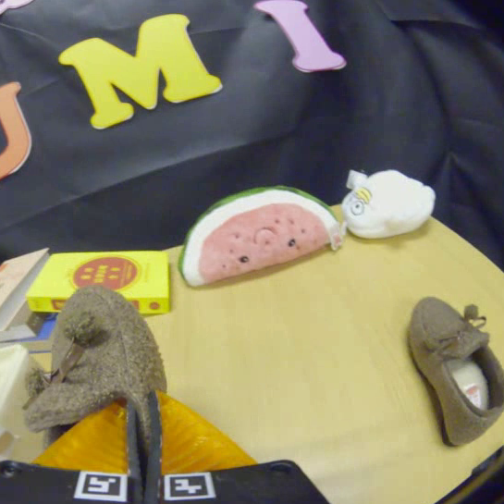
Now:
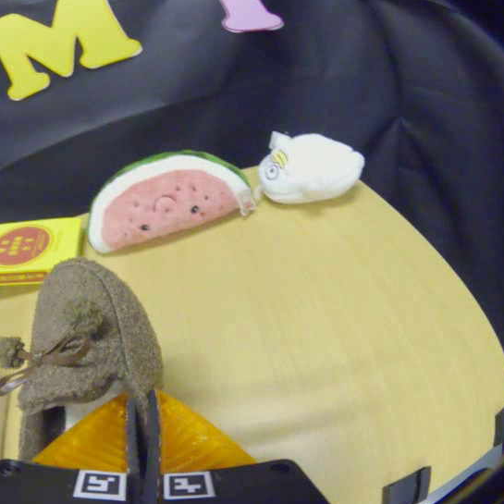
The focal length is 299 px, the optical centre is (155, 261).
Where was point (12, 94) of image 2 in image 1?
[95, 122]
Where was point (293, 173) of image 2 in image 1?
[377, 208]
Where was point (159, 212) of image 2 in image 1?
[259, 244]
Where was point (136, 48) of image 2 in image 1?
[216, 85]
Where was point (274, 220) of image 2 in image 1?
[360, 254]
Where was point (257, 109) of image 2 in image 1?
[327, 147]
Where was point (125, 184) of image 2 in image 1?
[224, 216]
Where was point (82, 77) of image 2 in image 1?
[165, 110]
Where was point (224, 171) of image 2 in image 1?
[316, 206]
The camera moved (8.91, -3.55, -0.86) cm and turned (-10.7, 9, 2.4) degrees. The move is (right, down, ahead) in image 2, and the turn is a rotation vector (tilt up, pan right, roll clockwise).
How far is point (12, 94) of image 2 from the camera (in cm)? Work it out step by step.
Same point in image 1: (95, 122)
Lens distortion: too large to triangulate
Depth ~ 58.2 cm
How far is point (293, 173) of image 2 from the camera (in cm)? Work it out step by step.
Same point in image 1: (377, 208)
Lens distortion: too large to triangulate
Depth ~ 46.8 cm
